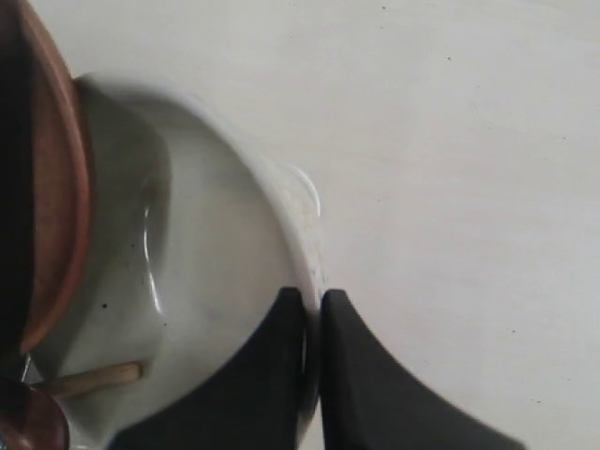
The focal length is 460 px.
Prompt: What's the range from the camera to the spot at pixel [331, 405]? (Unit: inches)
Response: 3.2 in.

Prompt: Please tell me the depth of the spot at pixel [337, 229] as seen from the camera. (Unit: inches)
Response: 10.8 in.

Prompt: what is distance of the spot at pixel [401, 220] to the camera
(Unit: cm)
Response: 28.4 cm.

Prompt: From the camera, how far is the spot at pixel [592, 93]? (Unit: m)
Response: 0.328 m.

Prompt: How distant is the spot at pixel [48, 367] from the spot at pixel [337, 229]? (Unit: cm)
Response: 16.2 cm.

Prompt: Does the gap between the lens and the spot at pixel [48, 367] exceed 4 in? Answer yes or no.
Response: Yes.

